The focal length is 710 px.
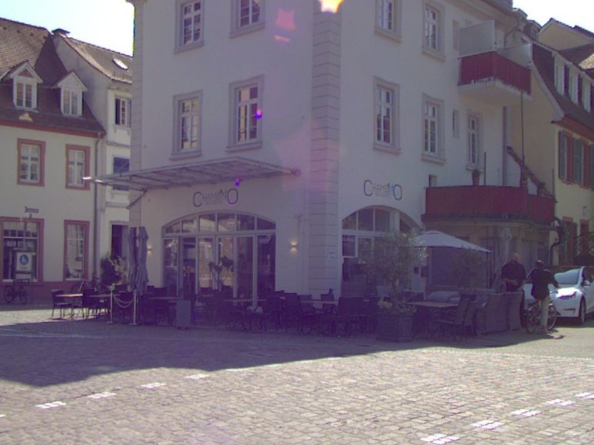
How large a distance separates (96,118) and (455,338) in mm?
23178

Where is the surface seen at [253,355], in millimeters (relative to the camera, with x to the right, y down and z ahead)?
(-682, 1987, 10817)

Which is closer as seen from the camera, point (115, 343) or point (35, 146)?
point (115, 343)

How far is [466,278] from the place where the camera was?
17.6m

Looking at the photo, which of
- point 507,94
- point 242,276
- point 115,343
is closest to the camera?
point 115,343

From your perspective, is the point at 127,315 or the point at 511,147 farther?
the point at 511,147

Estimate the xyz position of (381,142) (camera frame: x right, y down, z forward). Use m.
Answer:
(2.41, -2.24, 21.25)

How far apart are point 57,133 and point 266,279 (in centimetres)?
1464

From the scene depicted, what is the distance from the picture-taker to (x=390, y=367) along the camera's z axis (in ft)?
32.5

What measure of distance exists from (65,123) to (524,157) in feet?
64.4

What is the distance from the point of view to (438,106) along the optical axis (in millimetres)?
24179

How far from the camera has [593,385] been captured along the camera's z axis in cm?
884

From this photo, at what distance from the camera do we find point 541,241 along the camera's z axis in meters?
25.8

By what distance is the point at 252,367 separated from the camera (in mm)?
9515

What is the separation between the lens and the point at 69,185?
31901mm

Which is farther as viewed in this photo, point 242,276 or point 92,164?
point 92,164

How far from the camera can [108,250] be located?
33.0m

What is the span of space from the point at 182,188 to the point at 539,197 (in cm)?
1205

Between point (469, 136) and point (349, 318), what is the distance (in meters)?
12.0

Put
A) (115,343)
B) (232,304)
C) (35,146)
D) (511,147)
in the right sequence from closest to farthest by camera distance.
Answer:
(115,343), (232,304), (511,147), (35,146)

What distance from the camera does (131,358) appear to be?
10.2 m

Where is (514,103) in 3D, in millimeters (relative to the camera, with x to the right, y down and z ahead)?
(8156, -4341, 28358)

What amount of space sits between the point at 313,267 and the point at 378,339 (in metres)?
4.98
